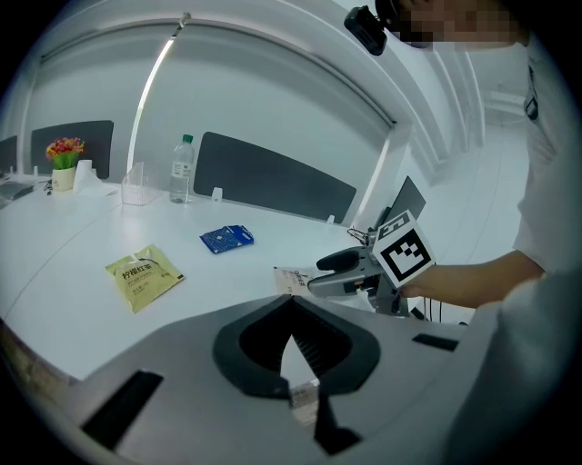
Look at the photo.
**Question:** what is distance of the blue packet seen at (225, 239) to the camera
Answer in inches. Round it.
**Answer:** 12 in

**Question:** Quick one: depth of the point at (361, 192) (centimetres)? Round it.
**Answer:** 112 cm

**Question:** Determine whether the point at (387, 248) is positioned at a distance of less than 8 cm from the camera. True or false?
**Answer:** false

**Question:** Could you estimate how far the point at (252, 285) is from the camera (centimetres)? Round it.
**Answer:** 22 cm

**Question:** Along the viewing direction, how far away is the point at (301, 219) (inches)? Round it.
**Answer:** 26 in

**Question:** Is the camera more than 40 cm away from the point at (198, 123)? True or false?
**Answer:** true

